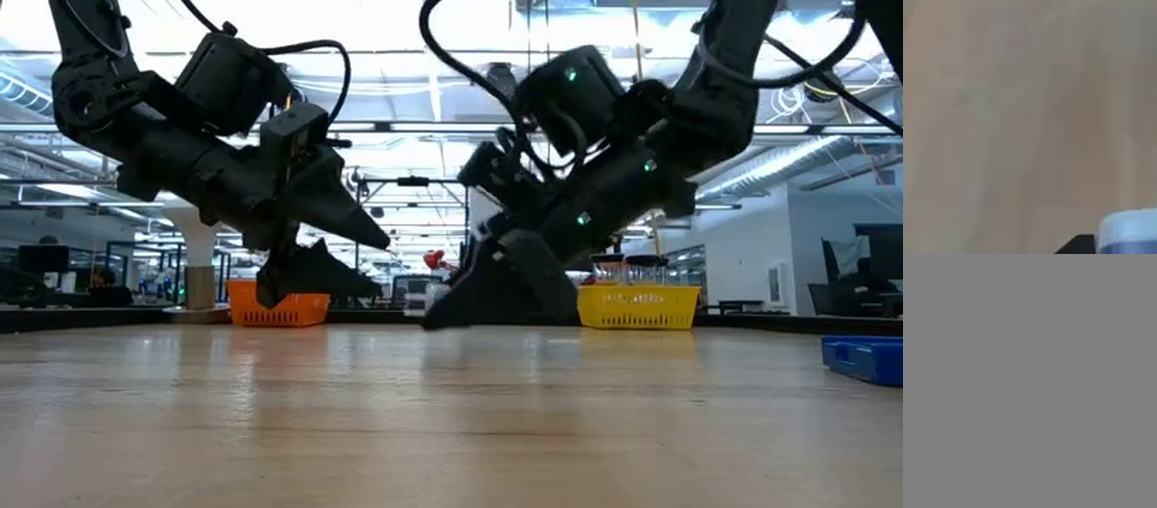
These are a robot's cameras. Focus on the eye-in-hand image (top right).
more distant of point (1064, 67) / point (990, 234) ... point (1064, 67)
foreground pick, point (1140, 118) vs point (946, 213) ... point (946, 213)
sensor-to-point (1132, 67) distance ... 6.6 inches
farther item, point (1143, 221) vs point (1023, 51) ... point (1023, 51)
